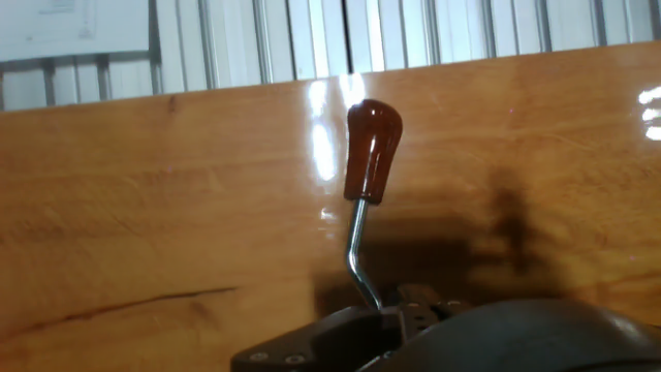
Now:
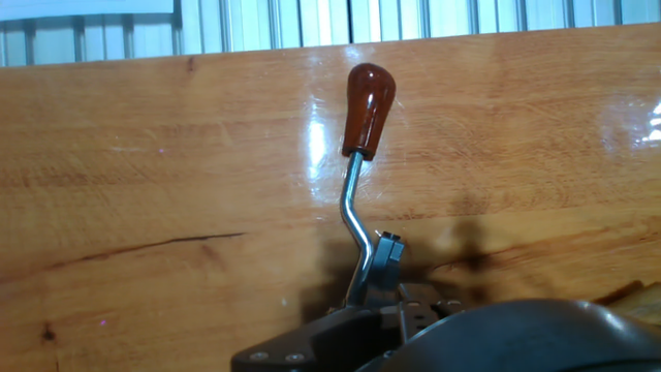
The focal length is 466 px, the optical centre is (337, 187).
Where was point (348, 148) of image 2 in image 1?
[350, 195]
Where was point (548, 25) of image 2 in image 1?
[576, 42]
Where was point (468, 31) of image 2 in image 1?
[483, 53]
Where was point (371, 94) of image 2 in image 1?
[374, 135]
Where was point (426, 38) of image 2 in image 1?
[435, 64]
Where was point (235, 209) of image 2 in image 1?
[228, 262]
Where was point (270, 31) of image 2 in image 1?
[259, 62]
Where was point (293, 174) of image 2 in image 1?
[290, 220]
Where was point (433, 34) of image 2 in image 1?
[443, 58]
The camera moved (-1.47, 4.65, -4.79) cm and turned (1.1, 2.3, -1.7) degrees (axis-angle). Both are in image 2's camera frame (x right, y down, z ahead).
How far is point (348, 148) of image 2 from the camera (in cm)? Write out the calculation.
Match in image 1: (350, 195)
Lens distortion: small
With the camera's turn undone = (350, 195) rotated by (-1.1, -2.3, 1.7) degrees = (331, 204)
Parallax in y = 204 − 148 = 56 px
Pixels from centre = 204 − 187 = 17 px
Depth = (focal length × move down − pixels from centre × move ahead) / parallax = (466 × 4.65 − 17 × (-4.79)) / 56 = (2166.9 − (-81.43)) / 56 = 2248.33 / 56 = 40.1 cm
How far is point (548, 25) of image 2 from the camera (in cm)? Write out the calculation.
Match in image 1: (576, 42)
Lens distortion: small
With the camera's turn undone = (576, 42) rotated by (-1.1, -2.3, 1.7) degrees = (556, 61)
Parallax in y = 61 − 25 = 36 px
Pixels from centre = 61 − 187 = -126 px
Depth = (focal length × move down − pixels from centre × move ahead) / parallax = (466 × 4.65 − (-126) × (-4.79)) / 36 = (2166.9 − 603.54) / 36 = 1563.36 / 36 = 43.4 cm
